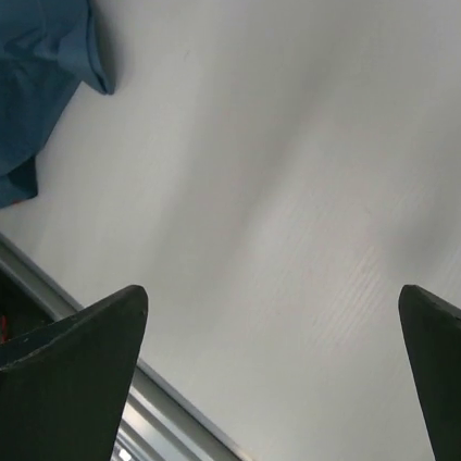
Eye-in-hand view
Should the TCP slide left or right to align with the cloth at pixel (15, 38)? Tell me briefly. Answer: Left, judging by the image.
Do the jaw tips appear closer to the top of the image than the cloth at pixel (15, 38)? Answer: No.
